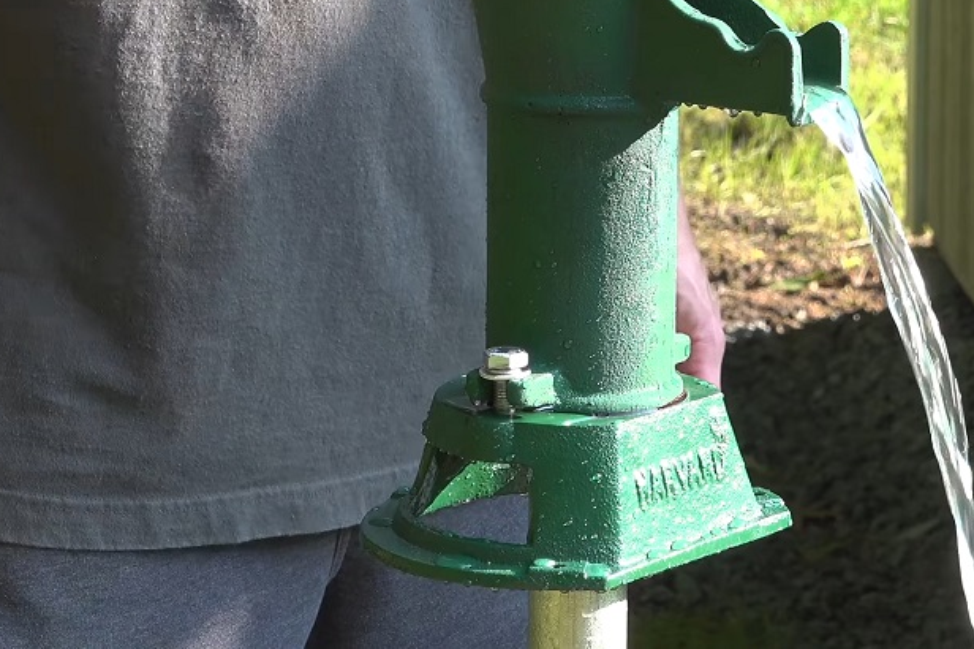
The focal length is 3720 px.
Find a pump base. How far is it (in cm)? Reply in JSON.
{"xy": [577, 491], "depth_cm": 161.1}
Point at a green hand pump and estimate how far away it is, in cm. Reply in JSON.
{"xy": [557, 141], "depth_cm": 162.0}
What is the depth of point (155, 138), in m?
1.996
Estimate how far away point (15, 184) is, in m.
1.989
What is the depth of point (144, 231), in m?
1.999
